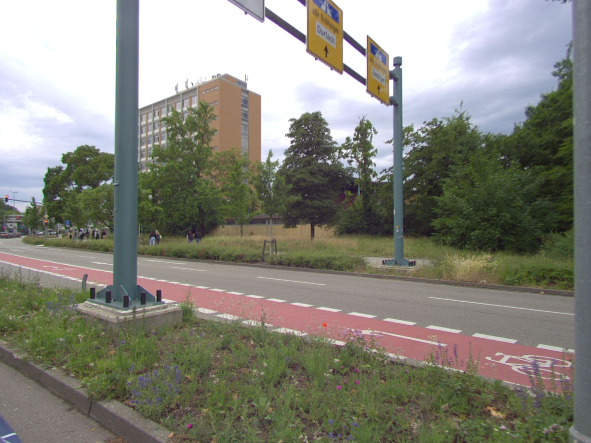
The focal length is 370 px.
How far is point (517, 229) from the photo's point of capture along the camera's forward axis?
19373 mm

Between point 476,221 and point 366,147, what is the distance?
15.9 metres

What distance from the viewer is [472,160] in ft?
74.2

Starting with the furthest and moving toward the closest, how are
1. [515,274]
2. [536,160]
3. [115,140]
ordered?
1. [536,160]
2. [515,274]
3. [115,140]

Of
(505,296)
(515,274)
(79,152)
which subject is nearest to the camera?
(505,296)

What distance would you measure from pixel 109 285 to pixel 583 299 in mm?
12359

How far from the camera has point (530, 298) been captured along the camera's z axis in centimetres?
939

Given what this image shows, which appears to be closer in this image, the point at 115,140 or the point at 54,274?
the point at 115,140

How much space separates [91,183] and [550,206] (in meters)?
77.4

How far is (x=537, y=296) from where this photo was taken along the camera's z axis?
966 centimetres

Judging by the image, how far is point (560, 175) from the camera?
24248mm

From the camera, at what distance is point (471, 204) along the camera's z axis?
67.5 ft

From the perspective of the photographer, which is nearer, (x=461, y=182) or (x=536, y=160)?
(x=461, y=182)

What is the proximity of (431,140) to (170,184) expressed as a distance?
1031 inches

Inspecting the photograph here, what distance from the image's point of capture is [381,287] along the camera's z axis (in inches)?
441

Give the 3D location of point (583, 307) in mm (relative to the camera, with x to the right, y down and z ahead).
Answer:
(6097, 1780, 8281)

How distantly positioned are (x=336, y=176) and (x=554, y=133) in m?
15.4

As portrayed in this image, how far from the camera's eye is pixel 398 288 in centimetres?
1095

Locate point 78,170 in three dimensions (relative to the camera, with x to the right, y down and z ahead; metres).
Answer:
(-45.92, -10.58, 74.83)

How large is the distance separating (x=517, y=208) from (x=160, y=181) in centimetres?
3196

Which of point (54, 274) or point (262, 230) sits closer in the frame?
point (54, 274)

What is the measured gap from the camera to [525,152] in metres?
26.6

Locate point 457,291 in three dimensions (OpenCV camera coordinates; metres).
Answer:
(4.46, 1.88, 10.54)
